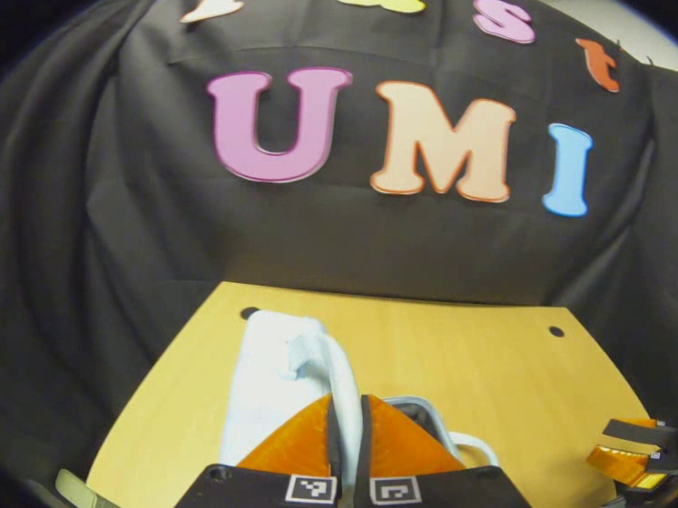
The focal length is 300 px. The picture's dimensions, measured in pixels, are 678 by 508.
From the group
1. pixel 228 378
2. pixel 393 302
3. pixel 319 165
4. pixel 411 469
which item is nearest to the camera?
pixel 411 469

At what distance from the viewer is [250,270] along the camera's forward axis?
0.750 metres

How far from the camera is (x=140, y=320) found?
0.773m

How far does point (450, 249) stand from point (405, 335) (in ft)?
0.863

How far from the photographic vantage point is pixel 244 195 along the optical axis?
2.097 ft

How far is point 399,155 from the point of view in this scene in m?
0.581

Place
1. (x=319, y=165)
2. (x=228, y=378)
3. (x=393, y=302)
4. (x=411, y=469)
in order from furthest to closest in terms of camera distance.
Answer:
(x=393, y=302)
(x=319, y=165)
(x=228, y=378)
(x=411, y=469)

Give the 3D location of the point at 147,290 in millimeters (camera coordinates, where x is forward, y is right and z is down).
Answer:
(759, -601, 115)

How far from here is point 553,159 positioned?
1.822ft

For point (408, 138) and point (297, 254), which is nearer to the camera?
point (408, 138)

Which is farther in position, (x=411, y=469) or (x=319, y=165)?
(x=319, y=165)

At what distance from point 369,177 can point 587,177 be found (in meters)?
0.621

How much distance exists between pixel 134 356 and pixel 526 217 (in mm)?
1278

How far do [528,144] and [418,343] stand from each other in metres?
0.603

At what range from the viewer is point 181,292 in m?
0.785

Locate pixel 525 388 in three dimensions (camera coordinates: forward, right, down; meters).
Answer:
(0.441, 0.381, 0.306)

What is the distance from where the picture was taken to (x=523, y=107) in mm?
512

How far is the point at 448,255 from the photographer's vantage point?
686mm

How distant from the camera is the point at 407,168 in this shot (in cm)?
59.2

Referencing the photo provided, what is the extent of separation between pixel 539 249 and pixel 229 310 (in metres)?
0.841

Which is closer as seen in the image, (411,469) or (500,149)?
(411,469)

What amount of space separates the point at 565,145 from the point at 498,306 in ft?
1.832

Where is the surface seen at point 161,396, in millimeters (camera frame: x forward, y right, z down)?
(391, -328, 281)
